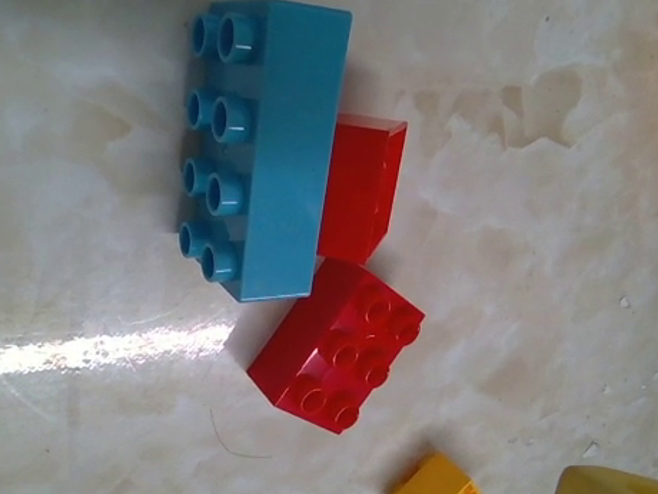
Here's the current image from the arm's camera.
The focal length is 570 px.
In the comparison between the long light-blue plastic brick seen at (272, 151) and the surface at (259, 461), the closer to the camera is the long light-blue plastic brick seen at (272, 151).
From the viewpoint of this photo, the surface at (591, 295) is 26.7 cm away.
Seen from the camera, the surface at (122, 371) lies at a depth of 15.0 cm.
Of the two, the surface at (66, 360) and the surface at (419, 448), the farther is the surface at (419, 448).
